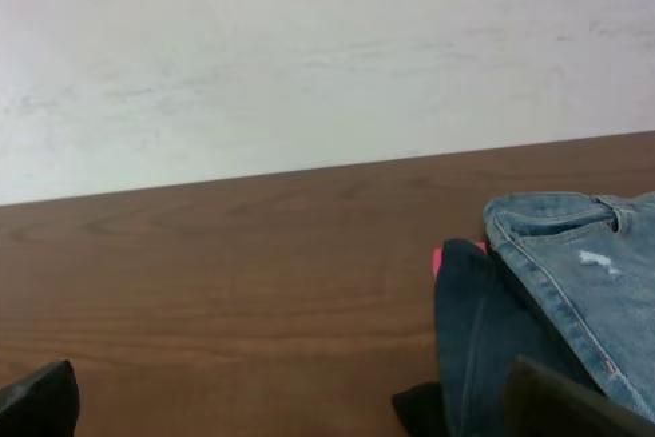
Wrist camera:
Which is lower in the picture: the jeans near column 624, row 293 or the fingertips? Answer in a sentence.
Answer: In the picture, the fingertips appear lower than the jeans near column 624, row 293.
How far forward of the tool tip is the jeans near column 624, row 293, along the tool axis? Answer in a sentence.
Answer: The approach depth from the fingertips to the jeans near column 624, row 293 is about 5.9 in.
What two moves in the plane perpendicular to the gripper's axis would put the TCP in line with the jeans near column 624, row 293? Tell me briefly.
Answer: Shift 7.9 in to the right and 2.6 in down.
